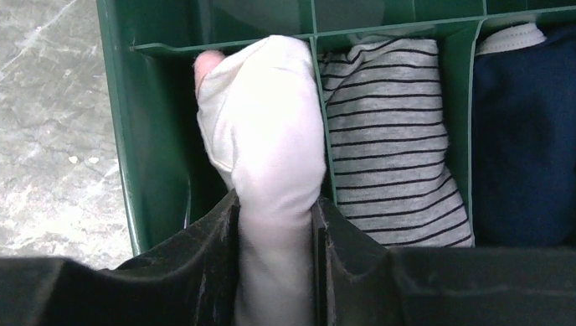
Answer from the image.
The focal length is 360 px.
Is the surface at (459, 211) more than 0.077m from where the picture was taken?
yes

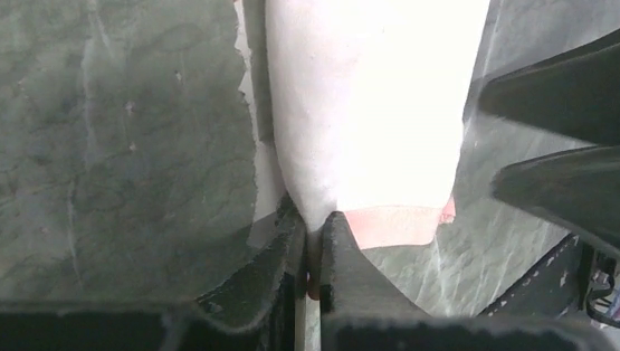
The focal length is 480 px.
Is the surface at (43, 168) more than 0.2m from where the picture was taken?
no

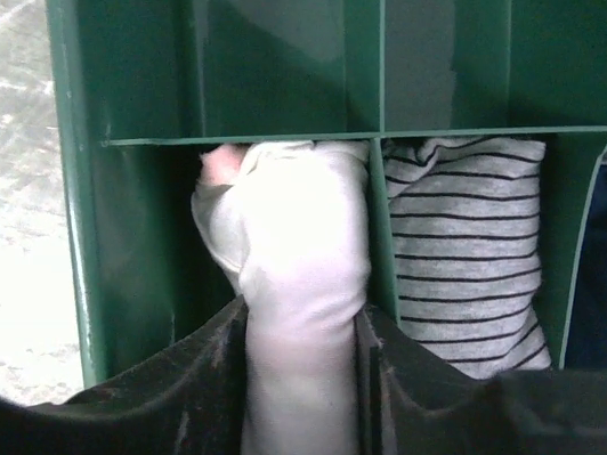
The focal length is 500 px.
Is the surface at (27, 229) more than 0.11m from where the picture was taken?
yes

